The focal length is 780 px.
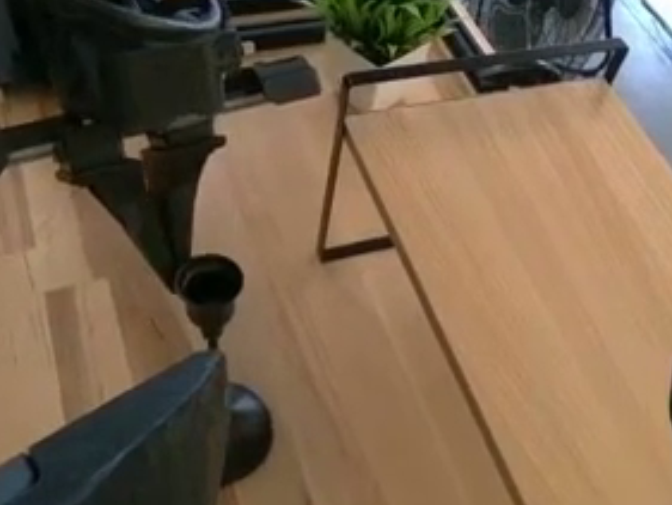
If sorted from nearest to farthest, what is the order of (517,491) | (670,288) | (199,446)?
(199,446)
(517,491)
(670,288)

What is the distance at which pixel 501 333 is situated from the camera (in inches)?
15.82

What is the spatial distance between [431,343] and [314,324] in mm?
87

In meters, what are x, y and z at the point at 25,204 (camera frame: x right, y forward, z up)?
(-0.235, 0.607, 0.037)

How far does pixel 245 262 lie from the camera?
23.36 inches

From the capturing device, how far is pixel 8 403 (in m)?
0.509

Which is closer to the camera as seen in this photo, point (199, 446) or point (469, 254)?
point (199, 446)

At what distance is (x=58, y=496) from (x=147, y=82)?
264 mm

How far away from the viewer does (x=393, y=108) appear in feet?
1.626

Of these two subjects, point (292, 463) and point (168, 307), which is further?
point (168, 307)

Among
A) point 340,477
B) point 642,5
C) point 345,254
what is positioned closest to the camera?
point 340,477

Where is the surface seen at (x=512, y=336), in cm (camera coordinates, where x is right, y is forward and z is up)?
(9.3, 40.1, -4.4)

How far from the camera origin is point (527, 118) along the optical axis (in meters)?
0.504

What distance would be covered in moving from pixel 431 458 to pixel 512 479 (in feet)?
0.529

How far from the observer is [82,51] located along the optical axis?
328 millimetres

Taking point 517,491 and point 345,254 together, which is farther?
point 345,254

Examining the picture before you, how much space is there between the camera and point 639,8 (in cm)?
238.9

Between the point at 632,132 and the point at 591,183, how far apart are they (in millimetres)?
62

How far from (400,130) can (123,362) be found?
242 millimetres

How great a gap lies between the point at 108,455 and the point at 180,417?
0.045 ft

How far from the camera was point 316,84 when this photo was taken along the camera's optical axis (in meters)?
0.390

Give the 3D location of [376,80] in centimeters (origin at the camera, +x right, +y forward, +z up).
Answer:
(2.7, 48.8, 10.9)

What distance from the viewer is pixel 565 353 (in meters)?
0.398
